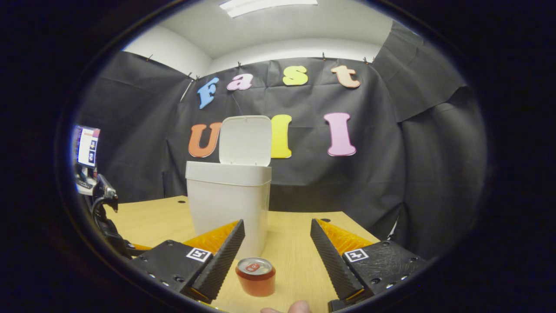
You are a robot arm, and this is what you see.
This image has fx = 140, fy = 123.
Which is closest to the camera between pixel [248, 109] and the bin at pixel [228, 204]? bin at pixel [228, 204]
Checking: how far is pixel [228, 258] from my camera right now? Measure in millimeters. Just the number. 82
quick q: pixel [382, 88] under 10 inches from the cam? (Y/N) N
